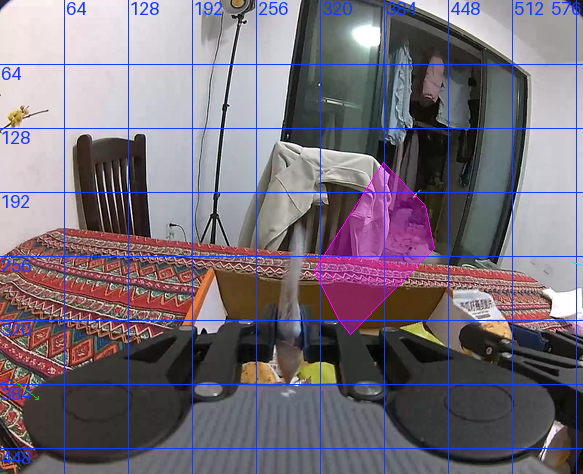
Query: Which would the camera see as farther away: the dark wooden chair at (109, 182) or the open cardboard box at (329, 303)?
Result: the dark wooden chair
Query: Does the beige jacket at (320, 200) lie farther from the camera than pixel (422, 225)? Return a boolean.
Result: false
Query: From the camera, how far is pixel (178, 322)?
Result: 31.1 cm
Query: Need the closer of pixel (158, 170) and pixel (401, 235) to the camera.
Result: pixel (158, 170)
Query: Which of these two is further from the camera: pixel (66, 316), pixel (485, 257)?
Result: pixel (485, 257)
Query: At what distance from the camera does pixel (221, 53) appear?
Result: 135.1 cm
